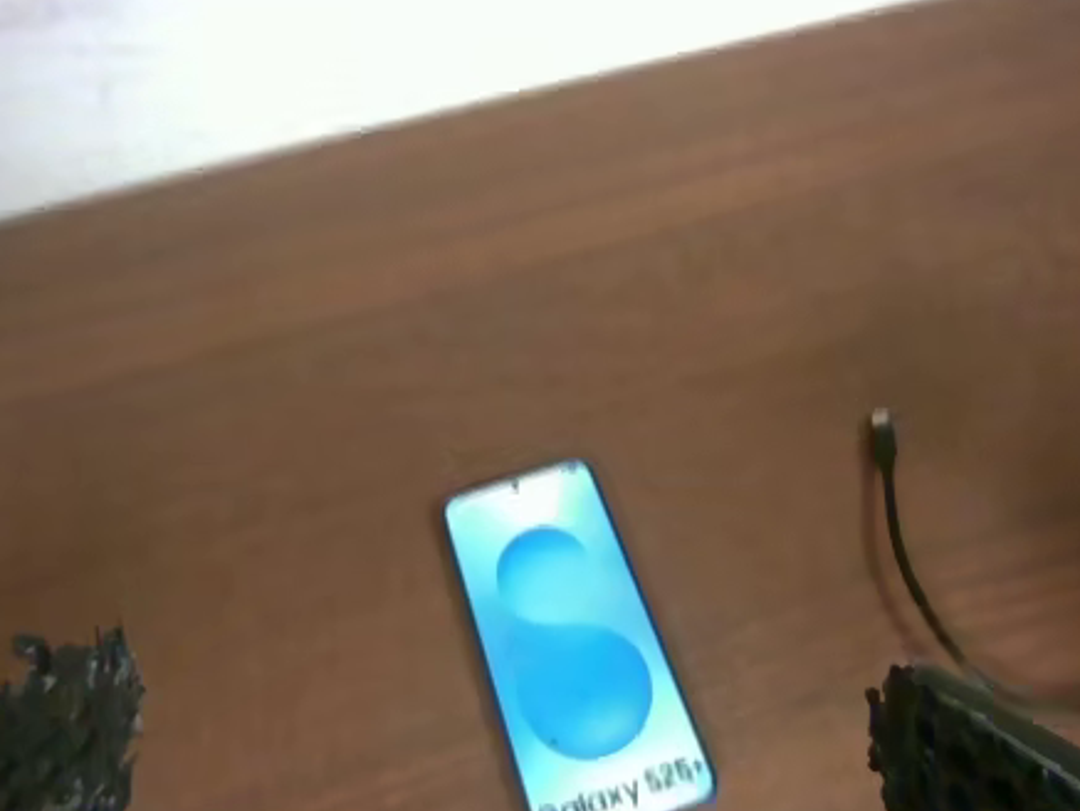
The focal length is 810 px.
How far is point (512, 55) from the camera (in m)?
0.520
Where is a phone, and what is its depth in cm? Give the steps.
Pixel: (604, 740)
Endpoints: (492, 679), (651, 626)
Size in the image = √((651 - 492)² + (679 - 626)²) = 168 px
Physical size ≈ 7.2 cm
Distance = focal length · physical size / size in the image = 810 · 7.2 / 168 = 34.7 cm
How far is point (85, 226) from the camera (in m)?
0.502
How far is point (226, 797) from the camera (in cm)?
32.7
